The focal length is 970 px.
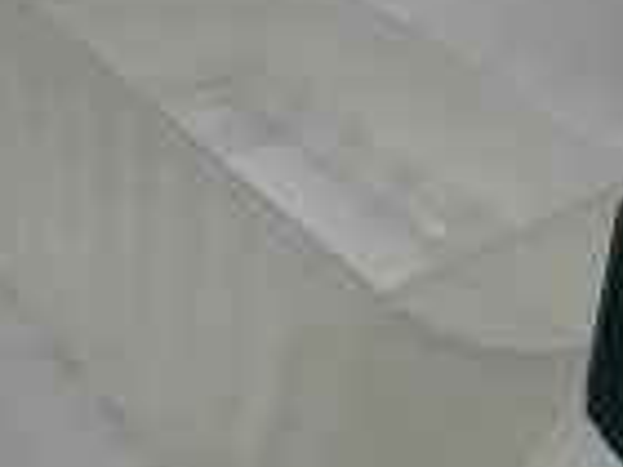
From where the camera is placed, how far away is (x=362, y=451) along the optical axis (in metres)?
0.152

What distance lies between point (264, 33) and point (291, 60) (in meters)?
0.015

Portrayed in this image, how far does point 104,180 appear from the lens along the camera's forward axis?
183mm

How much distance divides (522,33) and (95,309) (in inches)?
11.45

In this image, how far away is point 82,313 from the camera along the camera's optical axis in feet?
0.709

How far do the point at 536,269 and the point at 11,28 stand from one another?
124 mm

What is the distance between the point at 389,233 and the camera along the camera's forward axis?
30.1 cm

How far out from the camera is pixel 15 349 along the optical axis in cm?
23.7

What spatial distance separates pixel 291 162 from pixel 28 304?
112 mm

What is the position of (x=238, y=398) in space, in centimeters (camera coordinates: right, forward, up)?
(-1.4, 17.2, -3.0)

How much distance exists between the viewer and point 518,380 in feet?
0.431

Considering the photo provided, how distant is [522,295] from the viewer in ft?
0.741

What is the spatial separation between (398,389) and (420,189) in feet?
0.561

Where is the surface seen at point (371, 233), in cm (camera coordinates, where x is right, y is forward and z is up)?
(1.7, 29.9, 0.0)

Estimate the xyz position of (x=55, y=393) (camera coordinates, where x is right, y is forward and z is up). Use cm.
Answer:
(-6.2, 22.7, -3.9)

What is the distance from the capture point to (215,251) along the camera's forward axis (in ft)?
0.524

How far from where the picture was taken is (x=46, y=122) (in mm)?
194

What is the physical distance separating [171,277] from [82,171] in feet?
0.101
